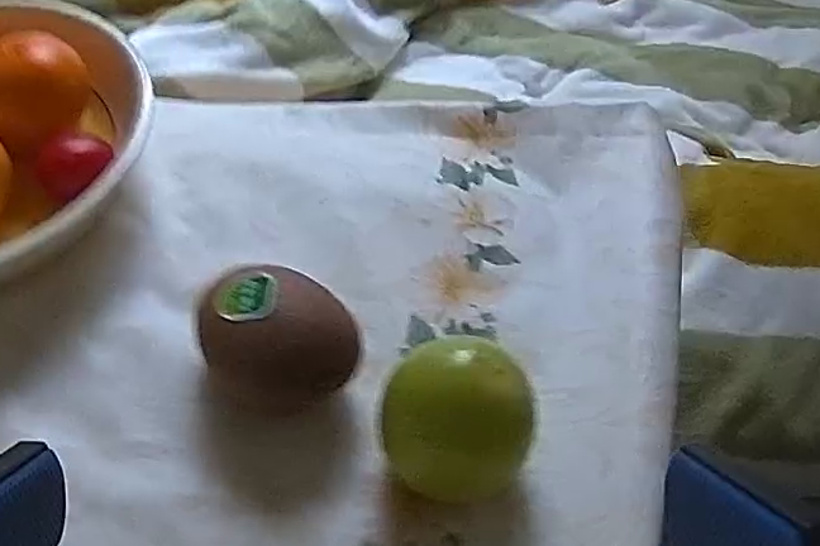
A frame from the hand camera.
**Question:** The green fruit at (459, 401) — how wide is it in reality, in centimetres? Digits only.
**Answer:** 4.8

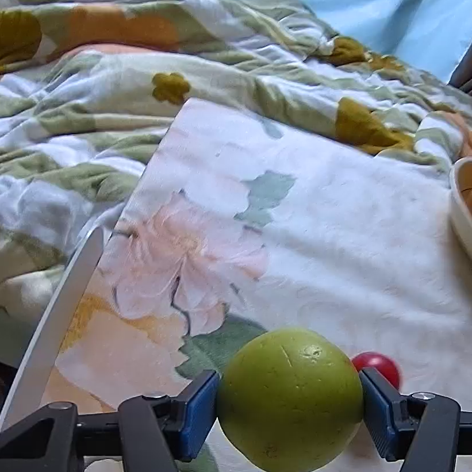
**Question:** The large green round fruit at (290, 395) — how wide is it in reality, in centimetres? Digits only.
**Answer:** 4.4

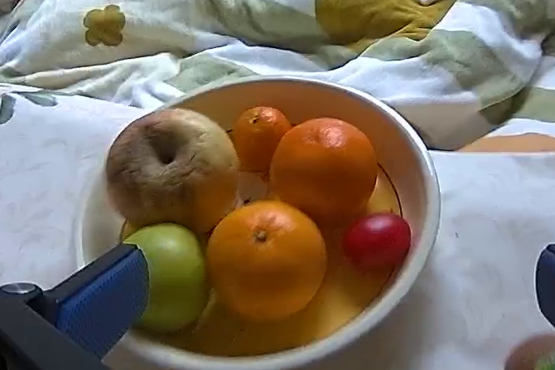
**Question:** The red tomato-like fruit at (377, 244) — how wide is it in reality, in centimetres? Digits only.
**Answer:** 3.4

